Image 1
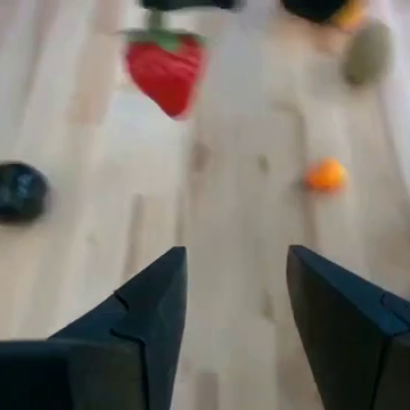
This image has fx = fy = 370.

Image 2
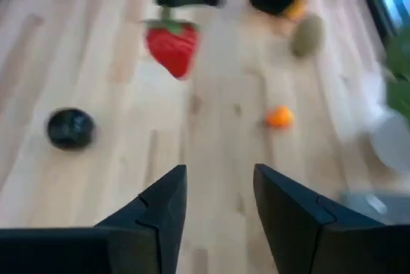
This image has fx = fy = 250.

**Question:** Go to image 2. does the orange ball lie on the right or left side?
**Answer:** Right.

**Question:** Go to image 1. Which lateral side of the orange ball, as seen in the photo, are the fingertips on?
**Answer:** Left.

